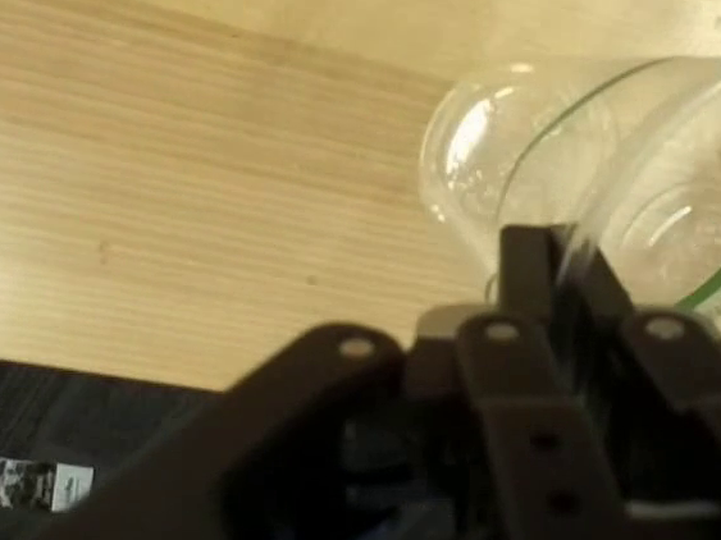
Input: What's the camera depth reading for the surface at (337, 238), in cm? No need to be exact. Say it as you would aloud.
Output: Thirty centimetres
Input: In this photo, does the surface at (546, 430) lie less than 25 centimetres from the point the shot was taken from?
Output: Yes
Input: Can you tell me which is farther away, the surface at (204, 191) or the surface at (30, 405)?
Output: The surface at (30, 405)
Input: From where the camera stands, is the surface at (50, 480) or the surface at (512, 373) closer?
Output: The surface at (512, 373)
Input: What is the depth value of the surface at (209, 100), in cm? No need to be exact. Say it as you would aloud.
Output: Twenty-seven centimetres
Input: If you measured straight from the surface at (337, 238) to the surface at (50, 480) with a ruler, what would you get, in cm? No need to be exact. Say it as you would aloud.
Output: One hundred twenty-four centimetres
